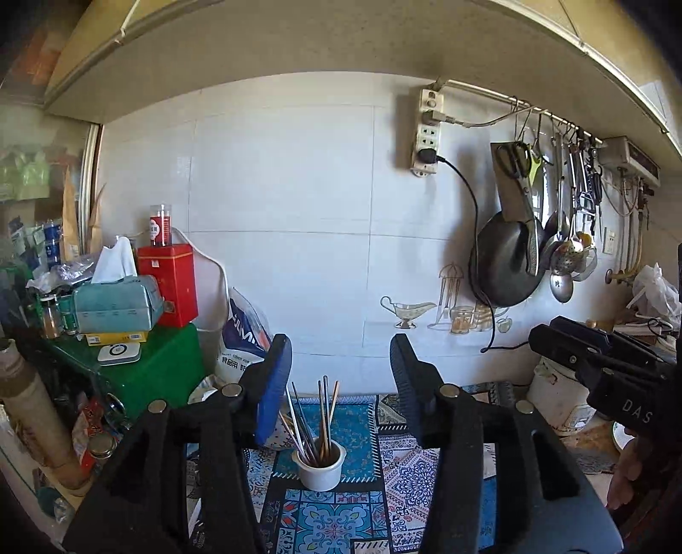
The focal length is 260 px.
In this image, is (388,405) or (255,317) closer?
(255,317)

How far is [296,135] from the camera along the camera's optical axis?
0.518 metres

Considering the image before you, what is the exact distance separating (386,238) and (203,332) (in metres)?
0.520

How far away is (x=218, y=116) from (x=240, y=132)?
0.287ft

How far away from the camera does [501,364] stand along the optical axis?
62.7cm

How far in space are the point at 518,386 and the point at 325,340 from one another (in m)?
0.628

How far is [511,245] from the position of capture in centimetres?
47.0

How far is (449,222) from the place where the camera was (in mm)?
549

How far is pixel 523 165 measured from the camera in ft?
1.397

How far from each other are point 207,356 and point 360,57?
2.673 feet

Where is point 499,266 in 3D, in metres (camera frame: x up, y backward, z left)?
(0.017, -0.487, -0.336)

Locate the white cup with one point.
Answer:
(319,466)

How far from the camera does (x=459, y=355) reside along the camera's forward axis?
2.040ft

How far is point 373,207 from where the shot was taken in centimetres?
54.9

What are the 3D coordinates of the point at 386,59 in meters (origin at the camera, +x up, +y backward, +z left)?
(0.450, -0.406, -0.094)

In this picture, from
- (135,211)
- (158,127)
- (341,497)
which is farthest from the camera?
(135,211)

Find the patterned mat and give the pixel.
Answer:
(336, 524)

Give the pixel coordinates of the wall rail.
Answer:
(558, 118)

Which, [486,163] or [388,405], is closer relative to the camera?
[486,163]

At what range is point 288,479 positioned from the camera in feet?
1.356

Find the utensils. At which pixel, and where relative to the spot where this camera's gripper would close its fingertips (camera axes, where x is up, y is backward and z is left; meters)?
(322, 420), offset (-0.246, -0.315, 0.036)
